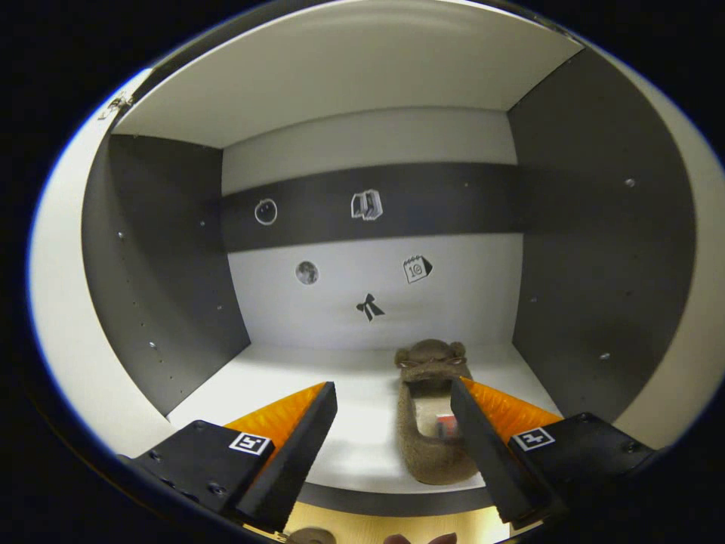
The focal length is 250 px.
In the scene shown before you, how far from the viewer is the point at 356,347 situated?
40.0 centimetres

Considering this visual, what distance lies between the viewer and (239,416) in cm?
23.2

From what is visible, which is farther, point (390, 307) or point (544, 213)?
point (390, 307)

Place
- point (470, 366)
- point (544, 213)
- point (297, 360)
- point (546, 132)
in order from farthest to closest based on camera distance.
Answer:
point (297, 360), point (470, 366), point (544, 213), point (546, 132)

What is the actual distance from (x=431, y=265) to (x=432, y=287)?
0.038 metres

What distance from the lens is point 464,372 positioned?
8.13 inches

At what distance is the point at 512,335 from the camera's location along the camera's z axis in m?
0.341

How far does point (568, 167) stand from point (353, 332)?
1.309ft

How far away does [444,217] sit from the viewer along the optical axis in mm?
324

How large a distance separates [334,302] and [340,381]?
14.1 centimetres

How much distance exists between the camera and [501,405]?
0.287ft

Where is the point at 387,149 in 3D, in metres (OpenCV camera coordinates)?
(0.033, -0.207, 0.316)

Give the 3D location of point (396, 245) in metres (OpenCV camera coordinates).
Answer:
(0.050, -0.043, 0.347)

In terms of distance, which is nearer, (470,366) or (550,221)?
(550,221)

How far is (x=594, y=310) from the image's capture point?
0.135 meters

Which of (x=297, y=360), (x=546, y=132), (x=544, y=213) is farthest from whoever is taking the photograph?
(x=297, y=360)

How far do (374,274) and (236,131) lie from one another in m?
0.367

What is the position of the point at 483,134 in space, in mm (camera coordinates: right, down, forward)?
(177, -243, 279)

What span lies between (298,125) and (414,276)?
348 millimetres

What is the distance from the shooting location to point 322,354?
394 millimetres

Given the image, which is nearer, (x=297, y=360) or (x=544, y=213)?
(x=544, y=213)

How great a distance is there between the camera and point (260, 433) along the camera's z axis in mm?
77

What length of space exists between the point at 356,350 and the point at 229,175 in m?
0.430
